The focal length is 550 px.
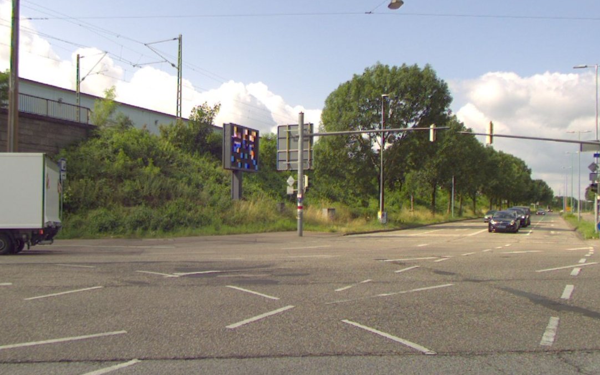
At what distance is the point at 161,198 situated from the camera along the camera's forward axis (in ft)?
95.8

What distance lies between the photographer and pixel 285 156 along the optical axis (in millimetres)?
30304

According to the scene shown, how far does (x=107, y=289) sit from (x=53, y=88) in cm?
6151

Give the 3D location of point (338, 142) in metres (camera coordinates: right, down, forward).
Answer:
(2.85, -3.39, 43.90)

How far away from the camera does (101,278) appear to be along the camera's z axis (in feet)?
31.5

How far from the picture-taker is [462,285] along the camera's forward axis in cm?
935

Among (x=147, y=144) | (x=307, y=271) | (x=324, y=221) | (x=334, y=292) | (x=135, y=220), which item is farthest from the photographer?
(x=324, y=221)

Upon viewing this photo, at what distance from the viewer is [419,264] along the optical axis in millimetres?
12805

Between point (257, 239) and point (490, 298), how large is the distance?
17913 mm

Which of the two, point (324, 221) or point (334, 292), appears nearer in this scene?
point (334, 292)

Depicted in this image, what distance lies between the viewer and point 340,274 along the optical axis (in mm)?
10562

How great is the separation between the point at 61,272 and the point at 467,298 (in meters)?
7.47

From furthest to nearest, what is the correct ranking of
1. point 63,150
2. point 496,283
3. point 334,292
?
point 63,150 > point 496,283 > point 334,292

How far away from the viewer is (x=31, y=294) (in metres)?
7.71

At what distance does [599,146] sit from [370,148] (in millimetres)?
15747

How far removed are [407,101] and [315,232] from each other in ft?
55.3

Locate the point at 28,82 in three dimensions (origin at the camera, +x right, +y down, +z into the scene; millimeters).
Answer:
(-30760, -11494, 58930)

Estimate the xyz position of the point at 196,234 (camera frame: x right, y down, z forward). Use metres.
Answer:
(-5.19, 2.25, 26.96)

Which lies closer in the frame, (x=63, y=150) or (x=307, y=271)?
(x=307, y=271)

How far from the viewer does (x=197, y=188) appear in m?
32.9

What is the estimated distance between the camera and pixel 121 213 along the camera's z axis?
1057 inches

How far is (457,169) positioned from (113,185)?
52.8 metres
